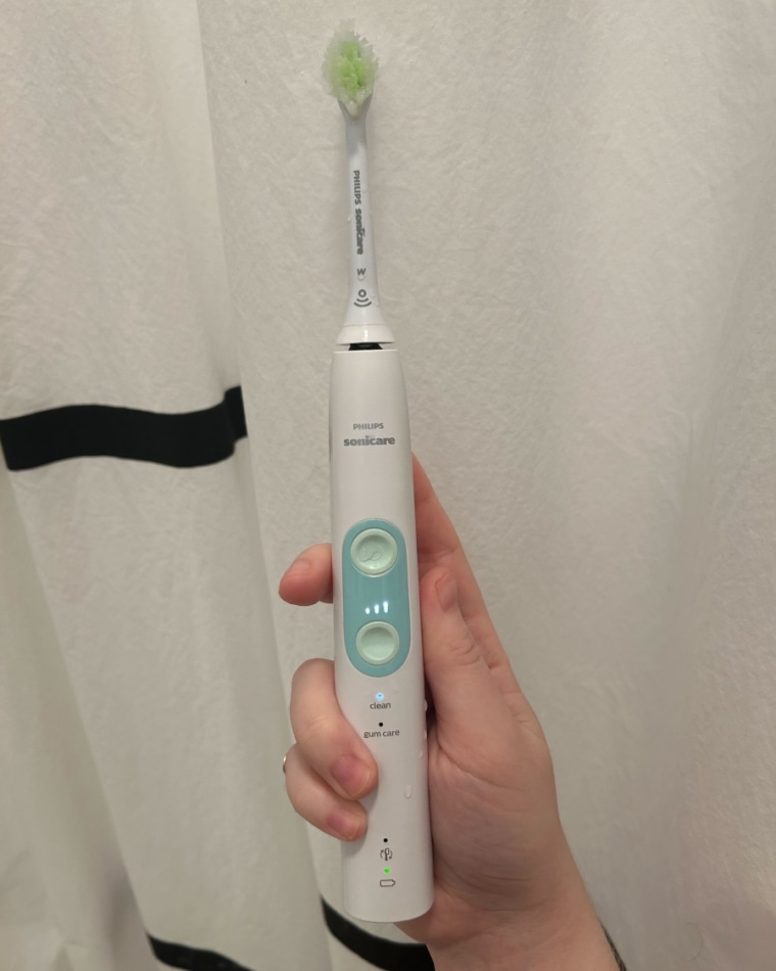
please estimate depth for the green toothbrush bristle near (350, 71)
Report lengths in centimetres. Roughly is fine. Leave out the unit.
26
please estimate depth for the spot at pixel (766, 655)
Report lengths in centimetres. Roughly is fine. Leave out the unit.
27
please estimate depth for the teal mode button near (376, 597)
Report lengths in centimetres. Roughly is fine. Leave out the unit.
27
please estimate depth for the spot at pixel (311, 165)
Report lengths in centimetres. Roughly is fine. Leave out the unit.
27
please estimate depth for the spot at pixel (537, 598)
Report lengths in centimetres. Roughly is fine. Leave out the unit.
34
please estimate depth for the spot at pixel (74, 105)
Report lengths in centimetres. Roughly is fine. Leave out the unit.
28
